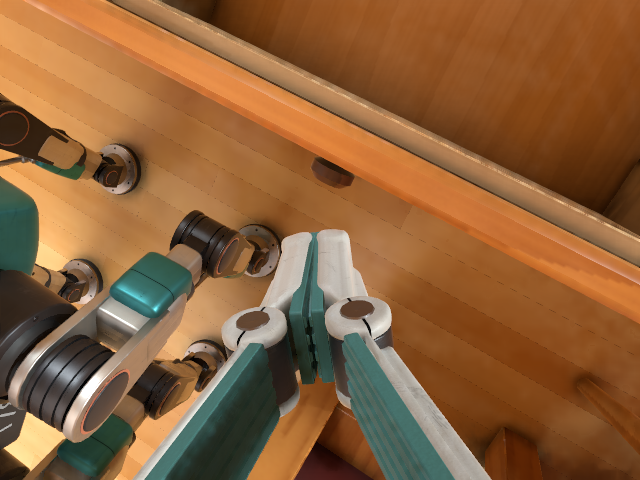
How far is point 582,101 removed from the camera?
0.357 metres

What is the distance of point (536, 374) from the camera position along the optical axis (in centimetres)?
76.9

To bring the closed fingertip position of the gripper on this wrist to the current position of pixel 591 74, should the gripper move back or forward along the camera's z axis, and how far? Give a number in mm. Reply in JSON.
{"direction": "forward", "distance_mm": 181}

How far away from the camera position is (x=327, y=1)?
0.402m

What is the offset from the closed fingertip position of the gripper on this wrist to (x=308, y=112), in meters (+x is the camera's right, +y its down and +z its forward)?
(-0.005, -0.074, 0.057)

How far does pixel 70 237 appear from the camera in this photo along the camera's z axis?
102.1 cm

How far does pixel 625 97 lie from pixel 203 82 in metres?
0.298

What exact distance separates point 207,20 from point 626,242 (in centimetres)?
37.8

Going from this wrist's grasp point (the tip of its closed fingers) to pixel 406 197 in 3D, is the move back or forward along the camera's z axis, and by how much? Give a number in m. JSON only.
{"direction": "forward", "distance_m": 0.050}

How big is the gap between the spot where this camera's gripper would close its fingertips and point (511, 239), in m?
0.092

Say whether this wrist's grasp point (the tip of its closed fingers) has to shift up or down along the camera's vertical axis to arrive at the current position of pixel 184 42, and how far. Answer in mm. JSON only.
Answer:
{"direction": "up", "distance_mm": 114}

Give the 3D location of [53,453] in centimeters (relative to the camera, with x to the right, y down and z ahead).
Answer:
(-30.9, 24.8, 56.4)

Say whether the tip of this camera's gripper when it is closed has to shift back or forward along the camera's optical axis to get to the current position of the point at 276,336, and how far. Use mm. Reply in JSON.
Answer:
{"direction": "back", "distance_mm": 51}

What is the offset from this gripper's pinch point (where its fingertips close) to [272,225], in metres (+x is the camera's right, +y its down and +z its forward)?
(-0.084, -0.040, 0.697)

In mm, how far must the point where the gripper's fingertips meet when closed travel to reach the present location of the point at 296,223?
684

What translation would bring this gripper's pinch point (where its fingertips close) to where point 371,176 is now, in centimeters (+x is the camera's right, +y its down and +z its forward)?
(2.4, -4.3, 5.2)

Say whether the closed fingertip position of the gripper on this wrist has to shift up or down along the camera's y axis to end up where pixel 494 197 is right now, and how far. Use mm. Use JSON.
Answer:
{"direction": "up", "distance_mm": 33}

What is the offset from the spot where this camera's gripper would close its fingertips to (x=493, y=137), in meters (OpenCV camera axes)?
(0.137, -0.094, 0.209)

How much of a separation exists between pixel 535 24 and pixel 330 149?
0.233m

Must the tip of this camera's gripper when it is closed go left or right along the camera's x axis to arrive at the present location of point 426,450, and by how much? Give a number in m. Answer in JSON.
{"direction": "right", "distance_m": 0.018}
